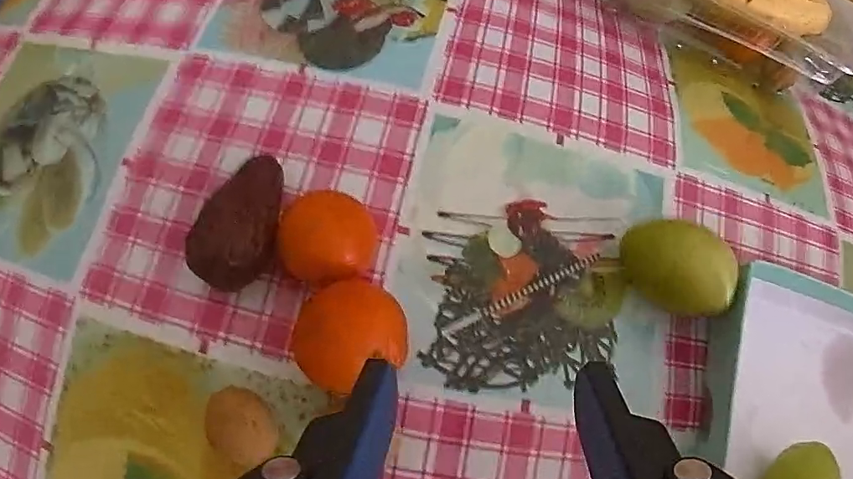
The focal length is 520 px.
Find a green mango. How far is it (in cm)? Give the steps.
Location: (674, 261)
Endpoints: (679, 219), (679, 314)
Size in the image = 314 - 219 = 95 px
Real size ≈ 3.9 cm
Distance from the camera = focal length × real size / size in the image = 520 × 3.9 / 95 = 21.3 cm
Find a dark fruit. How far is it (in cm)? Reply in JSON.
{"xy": [231, 239], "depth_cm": 15.6}
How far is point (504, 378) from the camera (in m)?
0.19
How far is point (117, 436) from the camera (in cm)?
14.3
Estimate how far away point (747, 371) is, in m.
0.21
